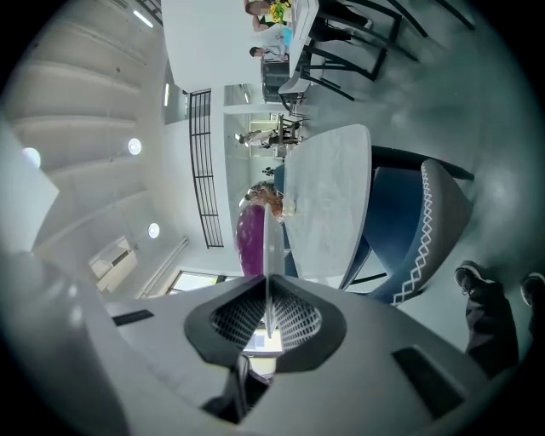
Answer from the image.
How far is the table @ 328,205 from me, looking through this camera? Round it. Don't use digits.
Thirty-four centimetres.
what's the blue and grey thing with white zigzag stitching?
It's a chair.
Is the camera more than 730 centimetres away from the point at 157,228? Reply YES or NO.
NO.
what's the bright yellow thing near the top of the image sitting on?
It's on the table at the top of the image.
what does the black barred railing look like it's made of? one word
Metal
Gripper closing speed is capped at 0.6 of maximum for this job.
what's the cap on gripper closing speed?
0.6 of maximum
